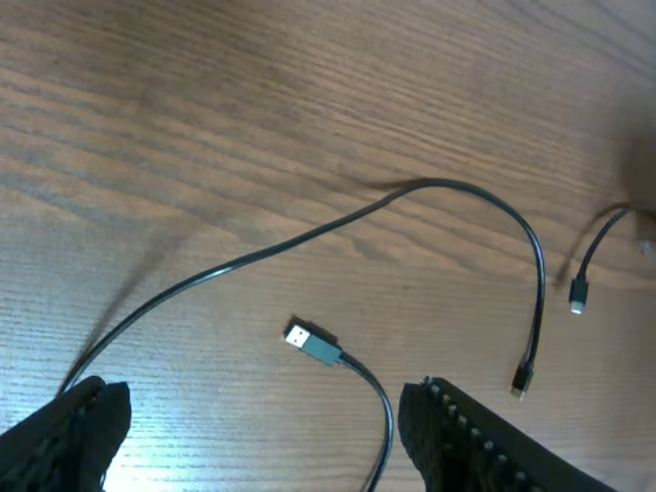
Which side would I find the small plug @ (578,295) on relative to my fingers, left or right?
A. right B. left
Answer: A.
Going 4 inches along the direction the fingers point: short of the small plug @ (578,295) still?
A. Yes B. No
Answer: A.
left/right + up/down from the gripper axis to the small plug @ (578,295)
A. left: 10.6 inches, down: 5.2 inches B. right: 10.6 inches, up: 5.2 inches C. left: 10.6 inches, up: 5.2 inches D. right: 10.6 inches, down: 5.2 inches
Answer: D.
